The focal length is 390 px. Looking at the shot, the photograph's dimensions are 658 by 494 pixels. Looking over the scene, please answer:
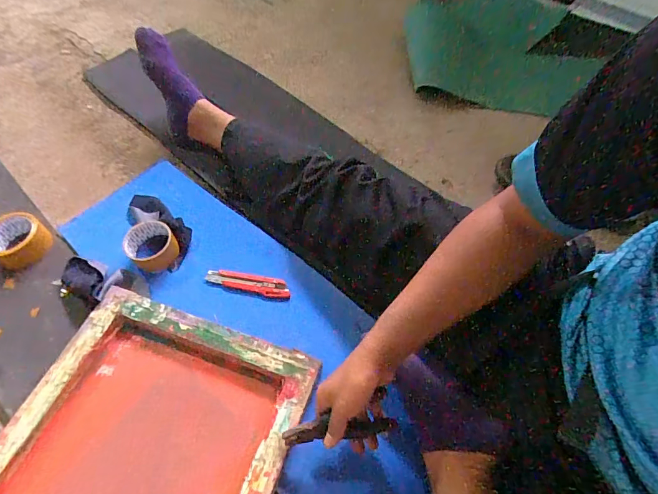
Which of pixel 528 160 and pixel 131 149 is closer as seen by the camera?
pixel 528 160

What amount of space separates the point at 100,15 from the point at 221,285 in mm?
948

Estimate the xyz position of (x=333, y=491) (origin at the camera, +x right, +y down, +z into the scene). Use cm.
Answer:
(0.5, 32.0, 51.4)

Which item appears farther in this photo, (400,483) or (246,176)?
(246,176)

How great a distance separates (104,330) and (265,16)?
0.768 meters

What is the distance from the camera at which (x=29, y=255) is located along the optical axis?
699mm

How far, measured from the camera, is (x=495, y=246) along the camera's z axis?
1.444 ft

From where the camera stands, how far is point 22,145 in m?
0.901

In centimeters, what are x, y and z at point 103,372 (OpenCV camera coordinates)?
(-34.5, 19.2, 59.9)

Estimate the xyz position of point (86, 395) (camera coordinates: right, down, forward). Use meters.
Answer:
(-0.358, 0.219, 0.579)

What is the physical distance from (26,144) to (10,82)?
263 millimetres

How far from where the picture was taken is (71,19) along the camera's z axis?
3.680ft

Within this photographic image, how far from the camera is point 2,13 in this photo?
1.182 metres

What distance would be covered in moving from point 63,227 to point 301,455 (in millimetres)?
603

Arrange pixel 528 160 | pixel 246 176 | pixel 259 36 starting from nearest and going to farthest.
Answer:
1. pixel 528 160
2. pixel 246 176
3. pixel 259 36

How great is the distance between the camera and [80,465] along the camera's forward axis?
54.4 centimetres

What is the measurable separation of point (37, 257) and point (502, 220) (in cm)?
76.7

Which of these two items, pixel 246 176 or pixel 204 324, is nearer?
pixel 204 324

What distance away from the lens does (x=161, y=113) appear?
0.905 m

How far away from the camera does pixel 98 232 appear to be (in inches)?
29.07

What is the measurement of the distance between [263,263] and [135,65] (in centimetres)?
61.3

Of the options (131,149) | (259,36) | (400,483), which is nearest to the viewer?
(400,483)

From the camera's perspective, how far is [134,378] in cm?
60.5
